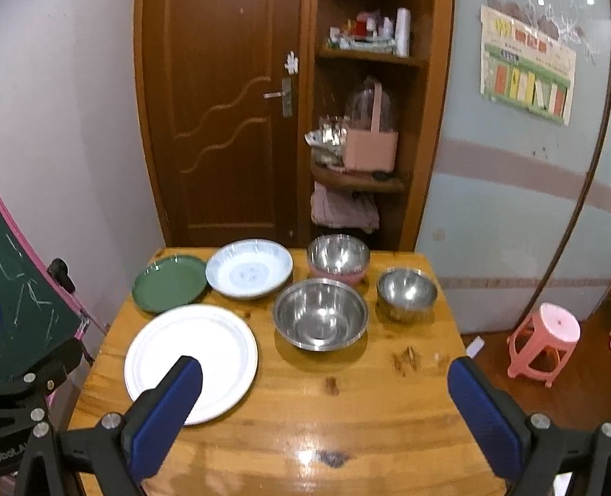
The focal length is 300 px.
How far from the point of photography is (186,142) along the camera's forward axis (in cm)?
138.8

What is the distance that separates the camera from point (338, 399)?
369 mm

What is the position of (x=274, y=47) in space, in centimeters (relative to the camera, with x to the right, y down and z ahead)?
(-15.9, -93.6, 111.8)

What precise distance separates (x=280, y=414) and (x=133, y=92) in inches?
62.14

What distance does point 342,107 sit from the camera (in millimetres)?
1255

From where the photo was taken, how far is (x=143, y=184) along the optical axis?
1.42m

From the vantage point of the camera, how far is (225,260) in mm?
609

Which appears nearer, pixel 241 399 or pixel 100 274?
pixel 241 399

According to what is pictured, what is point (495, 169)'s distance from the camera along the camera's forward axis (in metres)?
0.77

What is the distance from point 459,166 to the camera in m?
0.78

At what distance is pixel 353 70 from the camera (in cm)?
115.1

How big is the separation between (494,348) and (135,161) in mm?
2063

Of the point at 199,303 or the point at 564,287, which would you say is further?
the point at 564,287

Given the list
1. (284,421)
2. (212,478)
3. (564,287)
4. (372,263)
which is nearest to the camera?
(212,478)

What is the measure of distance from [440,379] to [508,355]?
110.3cm

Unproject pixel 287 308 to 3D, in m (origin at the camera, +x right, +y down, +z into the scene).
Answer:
(-0.030, 0.100, 0.474)

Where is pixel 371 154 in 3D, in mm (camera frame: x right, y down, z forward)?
(216, -318, 934)

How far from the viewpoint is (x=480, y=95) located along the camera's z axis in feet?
2.12

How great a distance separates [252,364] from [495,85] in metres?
0.93

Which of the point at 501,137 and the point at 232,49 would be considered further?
the point at 232,49

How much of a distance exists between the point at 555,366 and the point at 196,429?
5.217ft

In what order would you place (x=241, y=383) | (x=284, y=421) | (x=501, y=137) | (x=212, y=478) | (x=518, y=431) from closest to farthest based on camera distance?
(x=518, y=431) < (x=212, y=478) < (x=284, y=421) < (x=241, y=383) < (x=501, y=137)

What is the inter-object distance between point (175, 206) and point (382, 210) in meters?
1.18
